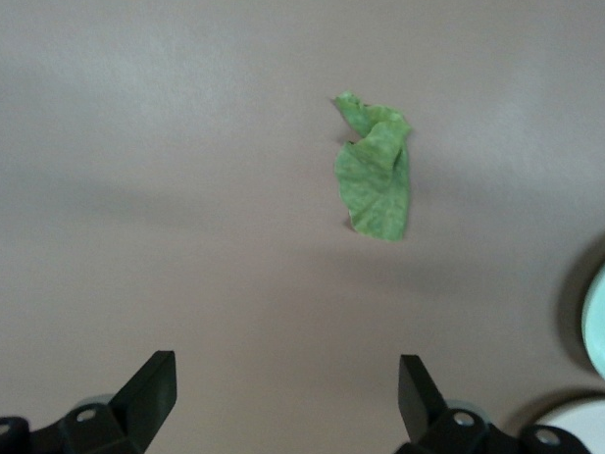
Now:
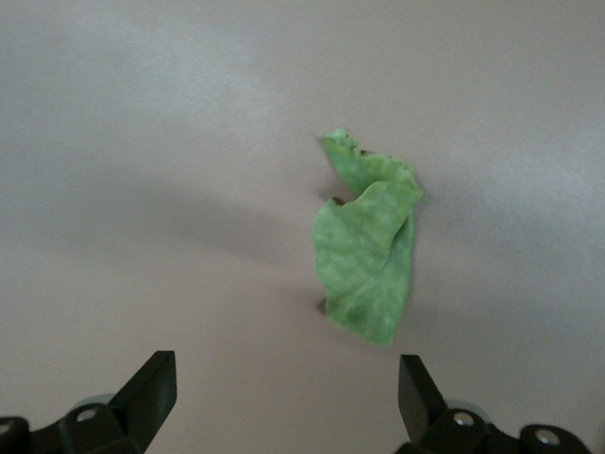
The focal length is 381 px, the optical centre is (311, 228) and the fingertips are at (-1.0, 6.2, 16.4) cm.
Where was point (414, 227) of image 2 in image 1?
[407, 155]
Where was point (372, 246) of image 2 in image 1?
[380, 171]
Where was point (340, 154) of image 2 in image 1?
[349, 108]
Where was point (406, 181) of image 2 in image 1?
[398, 120]
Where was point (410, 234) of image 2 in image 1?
[404, 159]
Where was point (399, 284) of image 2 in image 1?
[401, 196]
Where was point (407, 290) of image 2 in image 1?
[408, 200]
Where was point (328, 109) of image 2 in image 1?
[336, 78]
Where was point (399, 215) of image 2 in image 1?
[396, 144]
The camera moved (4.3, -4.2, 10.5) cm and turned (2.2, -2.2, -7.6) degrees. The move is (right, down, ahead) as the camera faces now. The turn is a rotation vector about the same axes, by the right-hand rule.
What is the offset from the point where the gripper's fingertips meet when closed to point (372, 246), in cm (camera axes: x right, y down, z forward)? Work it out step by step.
Same point in image 1: (380, 171)
Lens distortion: small
Corrected for the turn = (380, 171) rotated by (-2.2, 2.2, 7.6) degrees = (401, 196)
Shift in y = 196 − 246 = -50 px
Pixels from centre = 196 − 228 = -32 px
Depth = (focal length × move down − pixels from centre × move ahead) ÷ shift = (381 × (-4.2) − (-32) × 10.5) ÷ (-50) = (-1600.2 − (-336)) ÷ (-50) = -1264.2 ÷ (-50) = 25.3 cm
Right of the camera = (x − centre x) × depth ÷ focal length = (372 − 311) × 25.3 ÷ 381 = 4.1 cm
Down from the camera = (y − centre y) × depth ÷ focal length = (246 − 228) × 25.3 ÷ 381 = 1.2 cm
Offset = (right, down, depth) − fingertips = (4.1, 1.2, 25.3) − (-1.0, 6.2, 16.4) = (5.1, -5.0, 8.9) cm
Would closing now pinch that exact spot? no
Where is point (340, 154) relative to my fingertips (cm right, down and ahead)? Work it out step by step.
Same point in image 1: (349, 108)
Lens distortion: small
Corrected for the turn = (349, 108) rotated by (-2.2, 2.2, 7.6) degrees = (378, 130)
Shift in x = 378 − 340 = 38 px
Pixels from centre = 378 − 311 = 67 px
Depth = (focal length × move right − pixels from centre × move ahead) ÷ shift = (381 × 4.3 − 67 × 10.5) ÷ 38 = (1638.3 − 703.5) ÷ 38 = 934.8 ÷ 38 = 24.6 cm
Right of the camera = (x − centre x) × depth ÷ focal length = (340 − 311) × 24.6 ÷ 381 = 1.9 cm
Down from the camera = (y − centre y) × depth ÷ focal length = (154 − 228) × 24.6 ÷ 381 = -4.8 cm
Offset = (right, down, depth) − fingertips = (1.9, -4.8, 24.6) − (-1.0, 6.2, 16.4) = (2.9, -11.0, 8.2) cm
Would closing now pinch that exact spot? no
